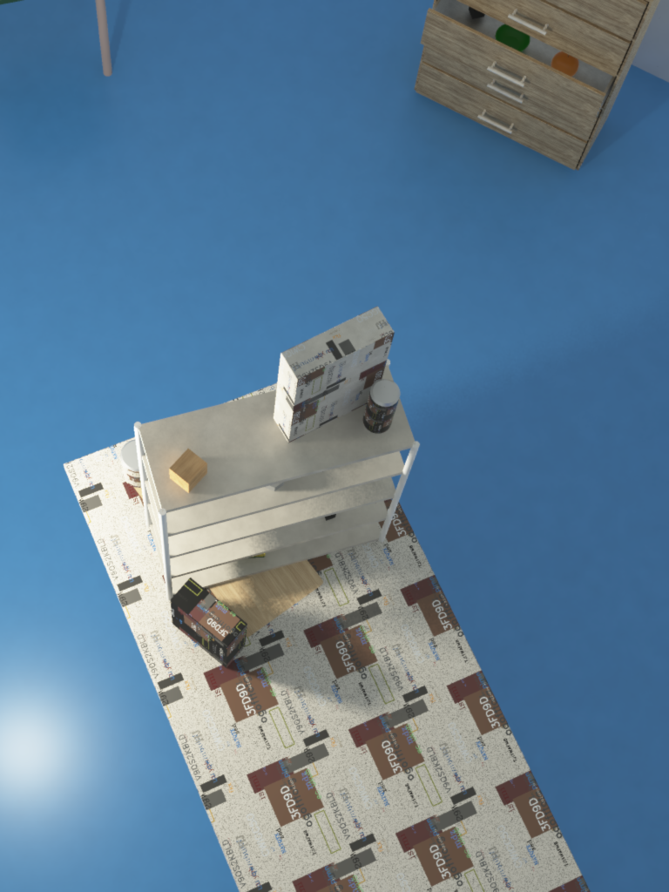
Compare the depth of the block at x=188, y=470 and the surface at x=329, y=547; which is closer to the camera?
The block at x=188, y=470, it seems.

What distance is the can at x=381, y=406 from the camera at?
I'd say 2.50 meters.

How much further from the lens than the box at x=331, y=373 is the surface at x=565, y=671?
Around 1.55 meters, I think.

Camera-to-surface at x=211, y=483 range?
About 2.55 meters from the camera.

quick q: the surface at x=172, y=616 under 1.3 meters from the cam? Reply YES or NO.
NO.

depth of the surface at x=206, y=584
The camera is 3.05 meters from the surface at x=206, y=584.

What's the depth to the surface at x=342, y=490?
Roughly 2.86 meters.

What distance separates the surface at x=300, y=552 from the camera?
Close to 3.10 meters.

